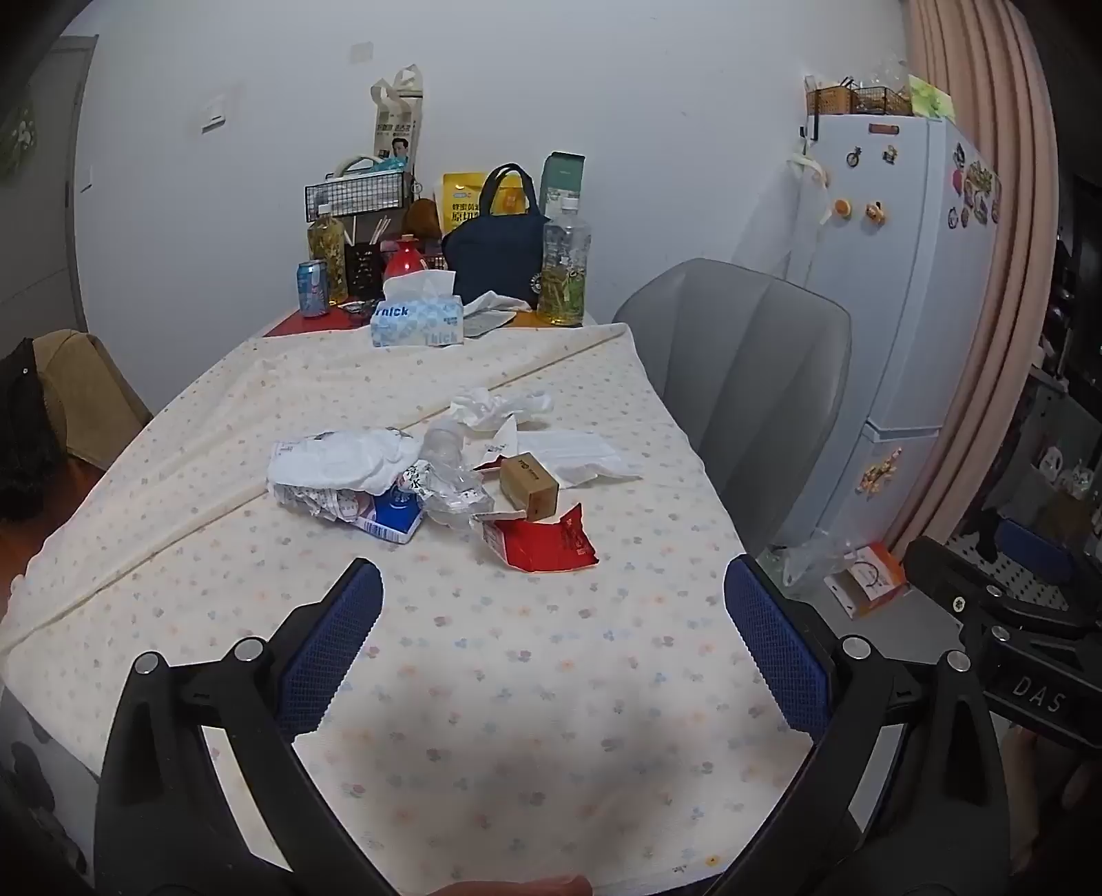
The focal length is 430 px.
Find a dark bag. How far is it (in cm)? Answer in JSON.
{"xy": [496, 249], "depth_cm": 73.6}
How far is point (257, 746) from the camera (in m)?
0.038
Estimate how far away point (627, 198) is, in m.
1.013
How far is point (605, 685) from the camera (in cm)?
20.8
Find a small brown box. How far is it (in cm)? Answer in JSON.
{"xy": [529, 484], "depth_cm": 30.9}
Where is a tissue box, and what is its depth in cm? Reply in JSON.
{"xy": [417, 318], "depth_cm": 56.8}
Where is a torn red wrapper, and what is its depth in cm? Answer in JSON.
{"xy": [545, 542], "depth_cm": 30.0}
